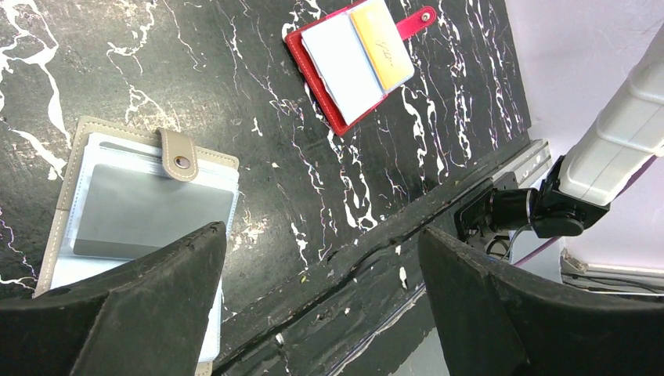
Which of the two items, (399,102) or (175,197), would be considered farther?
(399,102)

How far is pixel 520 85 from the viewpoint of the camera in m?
0.645

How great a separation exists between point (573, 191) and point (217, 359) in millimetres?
412

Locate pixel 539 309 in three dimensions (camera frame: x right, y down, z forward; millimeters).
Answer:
(42, 23, 65)

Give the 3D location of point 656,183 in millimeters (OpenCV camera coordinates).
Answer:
(583, -13, 590)

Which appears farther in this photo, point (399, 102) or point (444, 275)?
point (399, 102)

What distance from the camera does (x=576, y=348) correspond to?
2.22 inches

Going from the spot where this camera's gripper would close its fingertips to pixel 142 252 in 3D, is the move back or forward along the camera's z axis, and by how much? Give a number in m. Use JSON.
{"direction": "forward", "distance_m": 0.058}

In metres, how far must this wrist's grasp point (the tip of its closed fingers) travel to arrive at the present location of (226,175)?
0.119

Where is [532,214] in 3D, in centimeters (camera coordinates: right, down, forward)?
(28.0, 3.1, 45.4)

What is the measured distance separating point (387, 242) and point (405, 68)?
0.199 metres

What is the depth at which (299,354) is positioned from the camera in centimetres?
29.4

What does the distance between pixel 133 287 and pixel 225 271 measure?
18.3 centimetres

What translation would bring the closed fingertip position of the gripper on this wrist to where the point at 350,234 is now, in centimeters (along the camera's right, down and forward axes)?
(2.7, 2.6, 19.1)

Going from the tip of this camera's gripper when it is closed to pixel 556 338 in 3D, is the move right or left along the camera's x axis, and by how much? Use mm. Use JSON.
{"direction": "right", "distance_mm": 44}

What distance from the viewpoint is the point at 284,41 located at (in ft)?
0.997

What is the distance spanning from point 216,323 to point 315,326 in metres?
0.110

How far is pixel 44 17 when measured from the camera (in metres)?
0.198

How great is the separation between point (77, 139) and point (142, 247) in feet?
0.247

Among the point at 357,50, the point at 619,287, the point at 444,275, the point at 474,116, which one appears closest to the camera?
the point at 444,275

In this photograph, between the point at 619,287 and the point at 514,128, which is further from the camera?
the point at 619,287

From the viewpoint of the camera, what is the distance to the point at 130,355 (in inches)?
3.07

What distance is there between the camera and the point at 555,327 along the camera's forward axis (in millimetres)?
61

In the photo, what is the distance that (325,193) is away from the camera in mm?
323

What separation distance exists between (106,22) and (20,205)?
0.411 ft

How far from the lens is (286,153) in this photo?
298 mm

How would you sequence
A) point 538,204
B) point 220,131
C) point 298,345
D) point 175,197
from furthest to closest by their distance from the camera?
1. point 538,204
2. point 298,345
3. point 220,131
4. point 175,197
